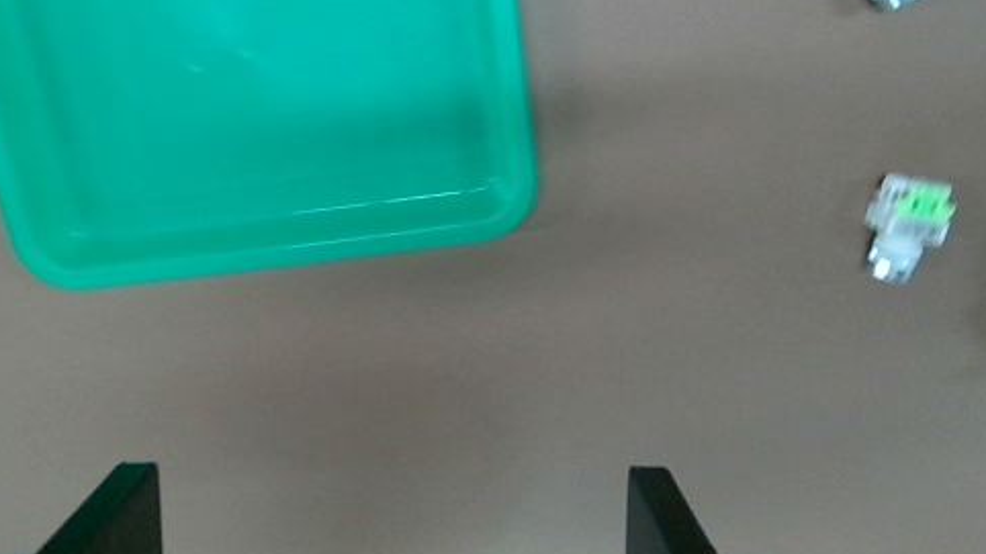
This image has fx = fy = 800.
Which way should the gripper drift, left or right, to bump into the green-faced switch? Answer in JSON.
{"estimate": "right"}
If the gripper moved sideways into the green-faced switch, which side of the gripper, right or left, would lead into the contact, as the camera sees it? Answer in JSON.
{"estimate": "right"}
